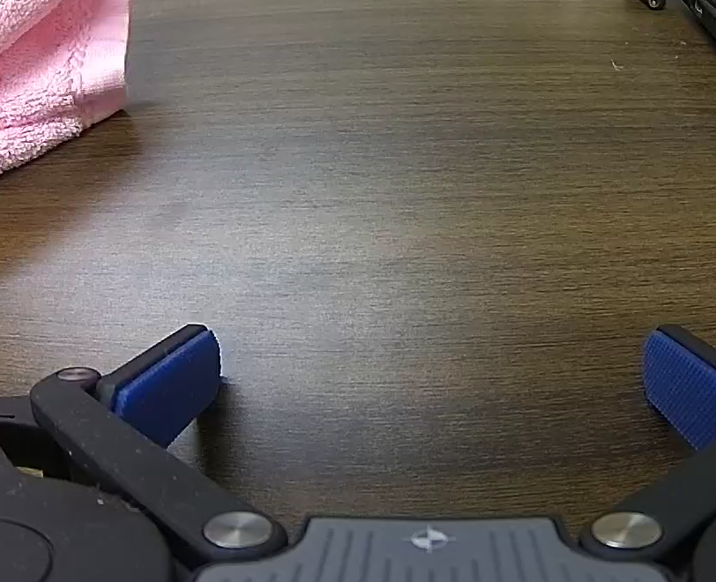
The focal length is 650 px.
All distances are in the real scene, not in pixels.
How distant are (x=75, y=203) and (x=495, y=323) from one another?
0.458ft

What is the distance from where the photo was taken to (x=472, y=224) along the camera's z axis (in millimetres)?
184

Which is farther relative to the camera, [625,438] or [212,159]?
[212,159]

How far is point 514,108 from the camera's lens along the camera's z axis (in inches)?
8.75

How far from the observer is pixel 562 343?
15.4 cm

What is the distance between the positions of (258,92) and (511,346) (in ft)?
0.471

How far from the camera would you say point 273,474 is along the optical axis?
0.138 m

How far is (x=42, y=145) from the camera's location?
8.64 inches

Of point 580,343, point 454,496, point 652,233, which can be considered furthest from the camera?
point 652,233

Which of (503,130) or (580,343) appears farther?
(503,130)

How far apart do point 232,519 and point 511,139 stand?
174 millimetres

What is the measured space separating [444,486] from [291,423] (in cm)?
3.7

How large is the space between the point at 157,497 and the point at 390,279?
0.112 meters

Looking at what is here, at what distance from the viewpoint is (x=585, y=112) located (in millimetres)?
218

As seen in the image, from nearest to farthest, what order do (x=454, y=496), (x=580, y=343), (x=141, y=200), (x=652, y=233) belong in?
(x=454, y=496) < (x=580, y=343) < (x=652, y=233) < (x=141, y=200)

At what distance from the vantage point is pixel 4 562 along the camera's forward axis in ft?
0.172

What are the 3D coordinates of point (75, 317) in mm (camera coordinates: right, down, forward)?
(-78, 9, 171)

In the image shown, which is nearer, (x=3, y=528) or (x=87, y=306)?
(x=3, y=528)

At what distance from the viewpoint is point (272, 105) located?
0.764 feet

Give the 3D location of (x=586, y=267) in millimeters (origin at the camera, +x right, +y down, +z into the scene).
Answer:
(61, -5, 169)

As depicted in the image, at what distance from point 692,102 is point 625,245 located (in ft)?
0.292

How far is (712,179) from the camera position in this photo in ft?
0.618

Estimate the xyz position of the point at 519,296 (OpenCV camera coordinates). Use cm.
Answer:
(4.1, 0.2, 16.5)
